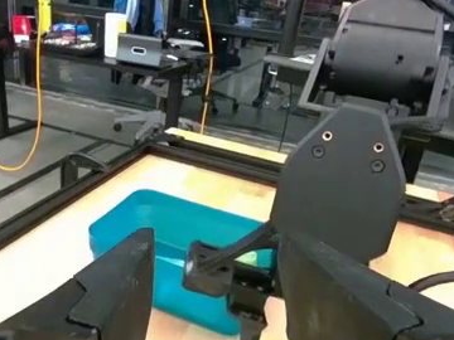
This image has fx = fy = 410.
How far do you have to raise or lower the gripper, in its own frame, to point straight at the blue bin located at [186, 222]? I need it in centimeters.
Down: 16.8 centimeters.
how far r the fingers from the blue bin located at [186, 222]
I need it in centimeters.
40.2 centimeters.
